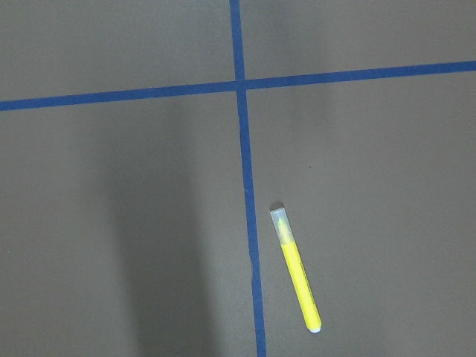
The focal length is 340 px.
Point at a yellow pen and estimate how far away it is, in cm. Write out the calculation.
Position in the image: (278, 215)
Edges: (277, 209), (316, 332)
Span in the image = √((316 - 277)² + (332 - 209)²) = 129 px
Actual span ≈ 13.9 cm
Depth = focal length × actual span / span in the image = 340 × 13.9 / 129 = 36.6 cm
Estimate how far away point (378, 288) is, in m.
0.367
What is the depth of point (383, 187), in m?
0.361
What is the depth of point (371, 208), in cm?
36.3
